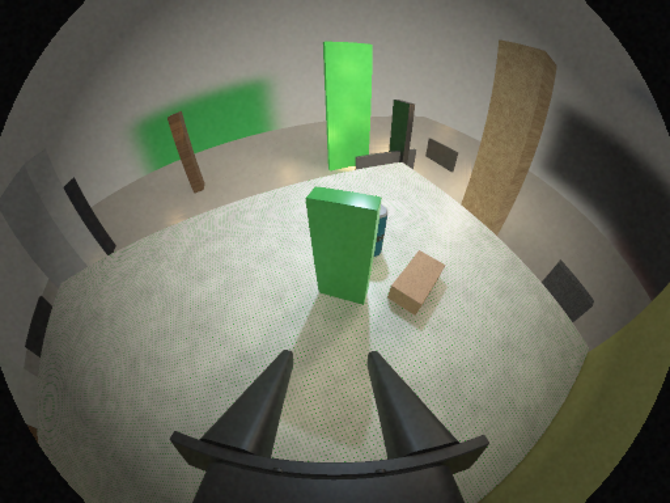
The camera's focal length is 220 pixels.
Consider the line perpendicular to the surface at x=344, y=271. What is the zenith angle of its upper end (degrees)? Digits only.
90
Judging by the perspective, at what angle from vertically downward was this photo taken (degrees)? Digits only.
43
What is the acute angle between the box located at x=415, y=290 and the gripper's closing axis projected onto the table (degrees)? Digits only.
49
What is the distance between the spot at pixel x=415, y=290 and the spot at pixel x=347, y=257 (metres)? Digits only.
0.170
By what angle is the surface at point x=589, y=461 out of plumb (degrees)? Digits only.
0
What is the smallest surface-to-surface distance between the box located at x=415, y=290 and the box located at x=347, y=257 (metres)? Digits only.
0.046
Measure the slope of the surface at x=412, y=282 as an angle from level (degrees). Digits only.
0
